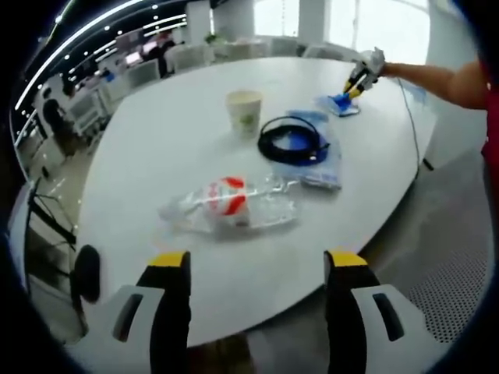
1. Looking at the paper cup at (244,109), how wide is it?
5.7 cm.
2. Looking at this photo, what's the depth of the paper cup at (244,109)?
26.4 cm.
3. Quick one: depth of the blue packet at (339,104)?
39.5 cm.
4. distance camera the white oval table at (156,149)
31.4 cm.
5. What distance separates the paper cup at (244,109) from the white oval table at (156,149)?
21.2 cm.
